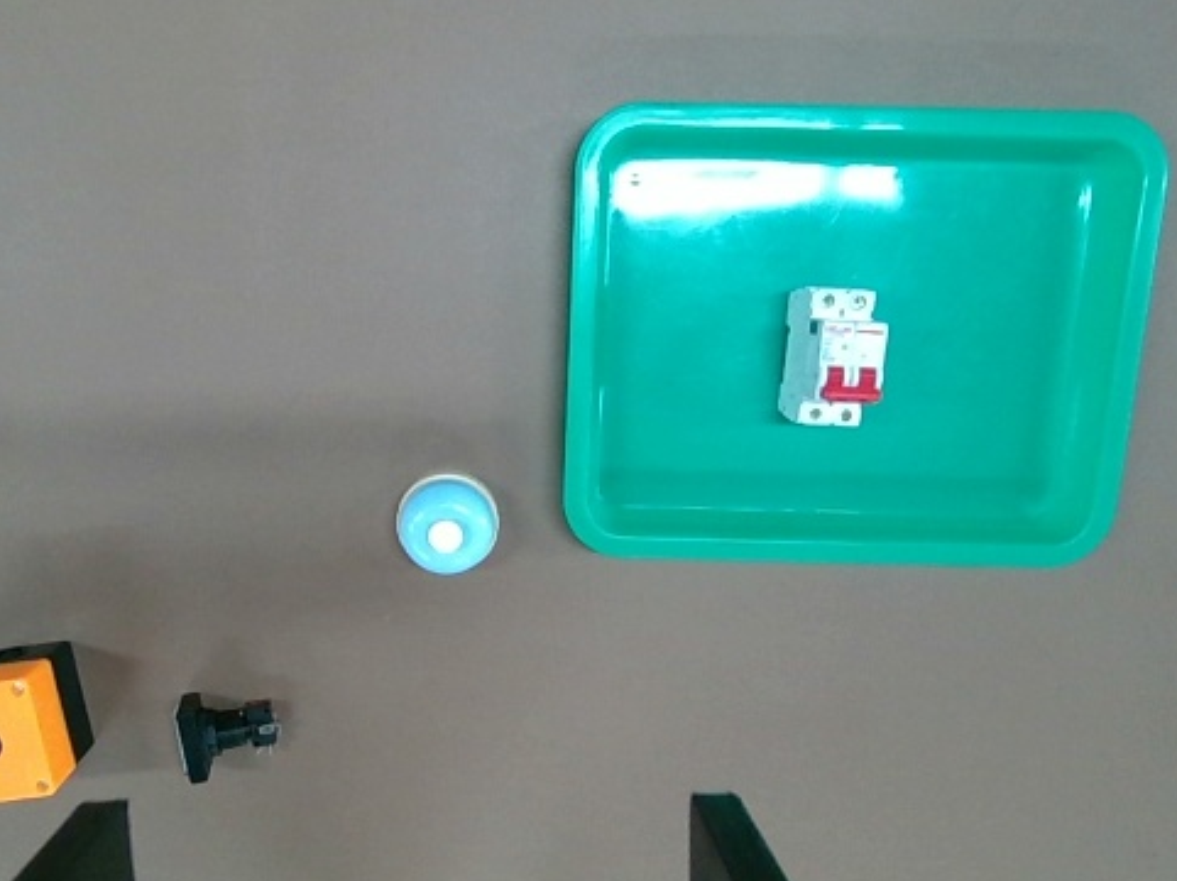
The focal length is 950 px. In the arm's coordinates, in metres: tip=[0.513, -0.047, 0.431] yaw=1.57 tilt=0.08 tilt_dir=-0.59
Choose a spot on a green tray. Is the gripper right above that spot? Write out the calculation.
Green tray: pixel (664, 529)
Spot straight below the gripper: (479, 438)
Offset right in the image ≈ 0.112 m
Offset up in the image ≈ -0.054 m
Image right, in the arm's axes = (cos(yaw), sin(yaw)) = (cos(1.57), sin(1.57)) = (0.001, 1.000)
Image up, in the arm's axes = (-sin(yaw), cos(yaw)) = (-1.000, 0.001)
Move = offset right × image right + offset up × image up = 0.112 × (0.001, 1.000) + (-0.054) × (-1.000, 0.001) = (0.054, 0.112) m
Goal = tip + move = (0.513, -0.047) + (0.054, 0.112) = (0.567, 0.065) m
Length of the move = √(0.054² + 0.112²) = 0.124 m
Lined up (within 0.02 m)? 0.124 ≥ 0.02, so no
